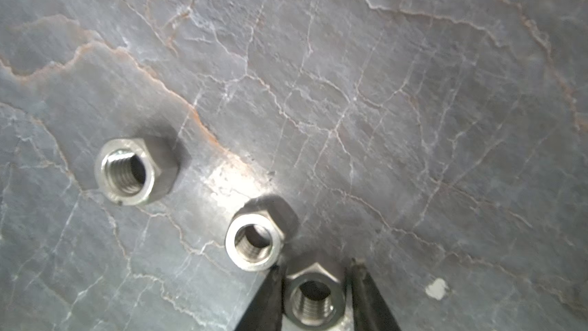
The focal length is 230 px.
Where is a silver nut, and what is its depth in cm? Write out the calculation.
Position in the image: (258, 228)
Endpoints: (230, 224), (284, 242)
Size in pixels = sqrt((284 - 230)^2 + (242 - 224)^2) = 57 px
Actual size ≈ 2.2 cm
Depth = focal length * actual size / size in pixels = 230 * 2.2 / 57 = 8.9 cm
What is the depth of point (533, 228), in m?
0.09
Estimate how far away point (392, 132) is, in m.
0.09
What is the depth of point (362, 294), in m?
0.08
